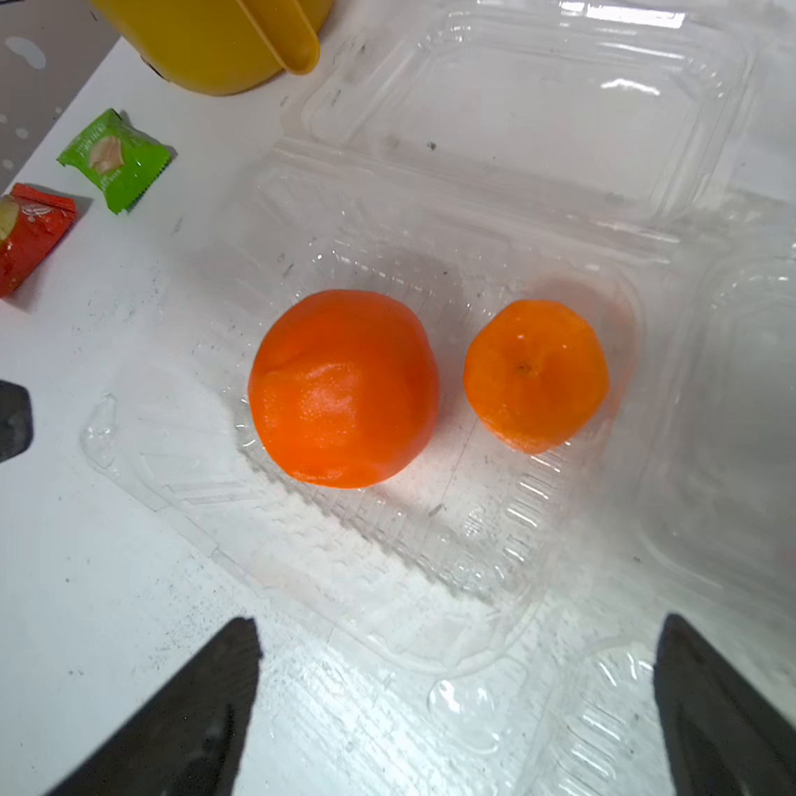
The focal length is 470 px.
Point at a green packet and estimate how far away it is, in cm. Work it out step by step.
Pixel: (120, 160)
Endpoints: (94, 183), (139, 132)
Apparent size = √((139 - 94)² + (183 - 132)²) = 68 px
Actual size ≈ 4.6 cm
Depth = focal length × actual size / apparent size = 470 × 4.6 / 68 = 31.8 cm
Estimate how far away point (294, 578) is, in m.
0.227
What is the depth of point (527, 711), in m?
0.187
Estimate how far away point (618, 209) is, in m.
0.236
